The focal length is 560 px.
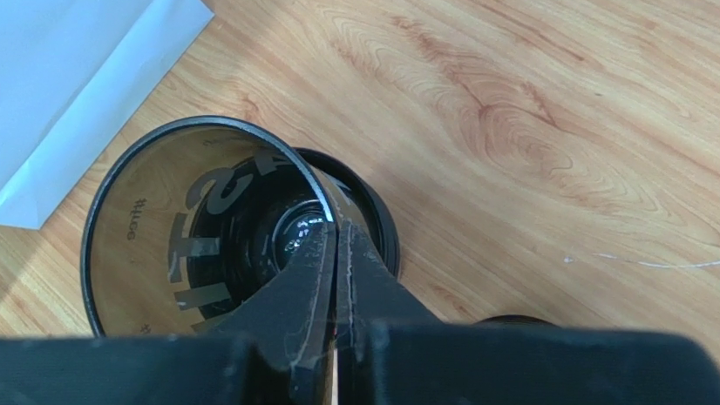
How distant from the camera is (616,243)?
1.064ft

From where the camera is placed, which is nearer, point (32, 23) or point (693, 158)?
point (32, 23)

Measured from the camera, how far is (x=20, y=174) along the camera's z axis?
0.36 meters

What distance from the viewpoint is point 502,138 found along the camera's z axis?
13.68 inches

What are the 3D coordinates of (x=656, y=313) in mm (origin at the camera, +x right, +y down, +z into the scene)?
(161, 60, 314)

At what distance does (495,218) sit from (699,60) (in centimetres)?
14.9

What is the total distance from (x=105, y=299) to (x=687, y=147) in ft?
1.02

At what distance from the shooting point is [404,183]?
35.7cm

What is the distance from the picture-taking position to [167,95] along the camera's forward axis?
40.8cm

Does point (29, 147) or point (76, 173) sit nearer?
point (29, 147)

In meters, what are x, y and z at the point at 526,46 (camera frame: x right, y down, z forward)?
(0.104, -0.099, 0.353)

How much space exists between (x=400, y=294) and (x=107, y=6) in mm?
311

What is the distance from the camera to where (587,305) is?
0.32m

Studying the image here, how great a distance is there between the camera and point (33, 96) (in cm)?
32.5

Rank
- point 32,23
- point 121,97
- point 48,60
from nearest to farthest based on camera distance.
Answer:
point 32,23 < point 48,60 < point 121,97

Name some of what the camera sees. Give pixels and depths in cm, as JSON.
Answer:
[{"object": "cup", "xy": [179, 232], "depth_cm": 20.9}]

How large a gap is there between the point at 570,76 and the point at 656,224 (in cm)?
9.9

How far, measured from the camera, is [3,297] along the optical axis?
41.1 centimetres
